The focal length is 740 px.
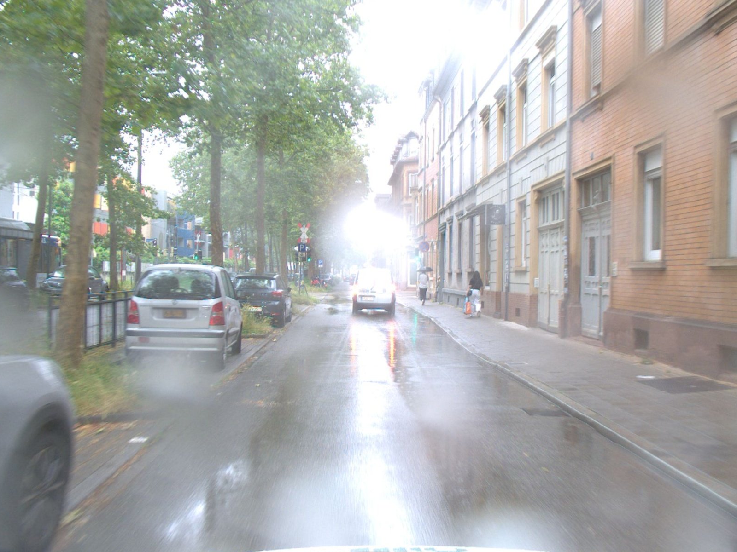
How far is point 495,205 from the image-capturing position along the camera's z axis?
76.8 ft

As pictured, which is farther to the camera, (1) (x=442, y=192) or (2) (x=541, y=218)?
(1) (x=442, y=192)

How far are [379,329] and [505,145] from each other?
8.91 metres

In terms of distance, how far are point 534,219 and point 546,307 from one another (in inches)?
93.3

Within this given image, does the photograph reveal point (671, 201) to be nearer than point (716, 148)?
No

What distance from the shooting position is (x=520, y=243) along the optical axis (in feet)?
72.7

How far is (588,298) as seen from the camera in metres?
16.4

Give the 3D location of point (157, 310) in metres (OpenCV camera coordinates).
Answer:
(-3.14, 0.49, 11.09)

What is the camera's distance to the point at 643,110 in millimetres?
12843

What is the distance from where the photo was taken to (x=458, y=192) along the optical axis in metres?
34.8

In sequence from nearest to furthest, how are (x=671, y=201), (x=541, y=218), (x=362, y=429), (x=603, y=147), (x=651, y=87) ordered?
1. (x=362, y=429)
2. (x=671, y=201)
3. (x=651, y=87)
4. (x=603, y=147)
5. (x=541, y=218)

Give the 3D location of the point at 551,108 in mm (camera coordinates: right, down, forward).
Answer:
(4743, -4144, 19283)

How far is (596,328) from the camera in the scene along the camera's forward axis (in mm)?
15884

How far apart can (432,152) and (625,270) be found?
107ft

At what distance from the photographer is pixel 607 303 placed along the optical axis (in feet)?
50.2

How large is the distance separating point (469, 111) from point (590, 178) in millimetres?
15613

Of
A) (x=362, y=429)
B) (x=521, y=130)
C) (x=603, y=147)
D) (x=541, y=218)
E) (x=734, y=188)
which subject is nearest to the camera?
(x=362, y=429)

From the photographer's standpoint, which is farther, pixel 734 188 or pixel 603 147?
pixel 603 147

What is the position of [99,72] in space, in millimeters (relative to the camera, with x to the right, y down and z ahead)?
(-3057, -2207, 8442)

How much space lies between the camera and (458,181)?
34812 mm

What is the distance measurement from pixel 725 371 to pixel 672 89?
14.4 ft

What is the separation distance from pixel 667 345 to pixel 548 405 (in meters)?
3.68

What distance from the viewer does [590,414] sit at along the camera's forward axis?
811 cm
